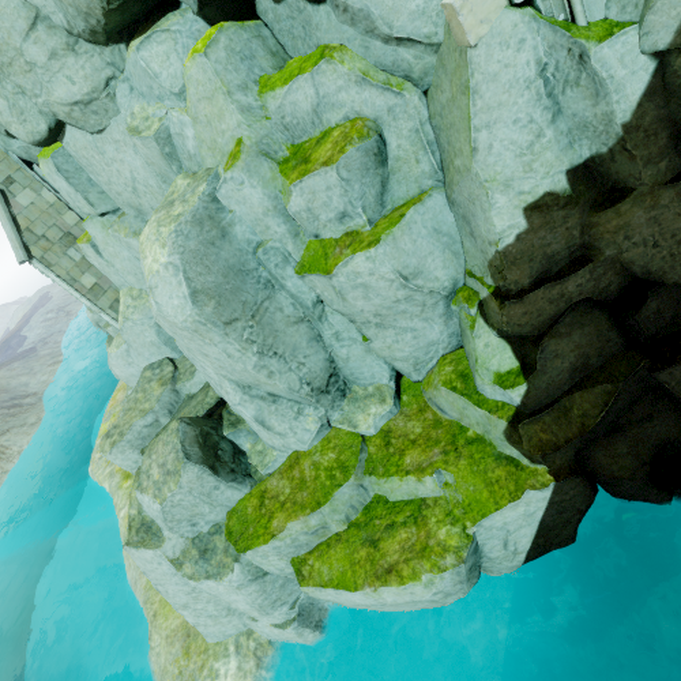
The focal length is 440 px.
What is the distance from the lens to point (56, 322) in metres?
57.3

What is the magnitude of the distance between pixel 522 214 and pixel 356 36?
10.5 ft

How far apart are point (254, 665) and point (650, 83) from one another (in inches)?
503

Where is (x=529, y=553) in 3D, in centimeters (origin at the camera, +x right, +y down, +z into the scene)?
(341, 388, 786)

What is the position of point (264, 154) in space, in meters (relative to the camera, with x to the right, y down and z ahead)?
(-1.22, -2.97, 7.08)

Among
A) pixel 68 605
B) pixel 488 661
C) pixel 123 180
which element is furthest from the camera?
pixel 68 605

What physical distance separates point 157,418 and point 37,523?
24033mm

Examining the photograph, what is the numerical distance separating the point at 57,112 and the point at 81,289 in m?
6.97

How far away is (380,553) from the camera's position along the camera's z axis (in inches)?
294

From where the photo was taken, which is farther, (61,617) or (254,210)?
(61,617)

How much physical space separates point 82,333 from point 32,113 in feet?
163

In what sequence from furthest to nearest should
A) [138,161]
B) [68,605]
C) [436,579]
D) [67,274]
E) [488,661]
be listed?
[68,605] > [67,274] > [138,161] > [488,661] > [436,579]

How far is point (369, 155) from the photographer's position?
6312 mm

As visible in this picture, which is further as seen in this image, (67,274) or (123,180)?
(67,274)

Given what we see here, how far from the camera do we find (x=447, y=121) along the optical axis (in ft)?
18.8

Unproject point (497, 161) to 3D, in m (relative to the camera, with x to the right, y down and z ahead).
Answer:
(1.86, -2.11, 5.28)

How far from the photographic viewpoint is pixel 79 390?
37632mm

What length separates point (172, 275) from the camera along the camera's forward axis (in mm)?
6871

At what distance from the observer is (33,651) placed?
18.5 meters

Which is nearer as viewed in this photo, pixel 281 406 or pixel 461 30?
pixel 461 30

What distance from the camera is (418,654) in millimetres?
8892

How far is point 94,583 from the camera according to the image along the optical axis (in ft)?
57.5

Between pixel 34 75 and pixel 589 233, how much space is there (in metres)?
10.1
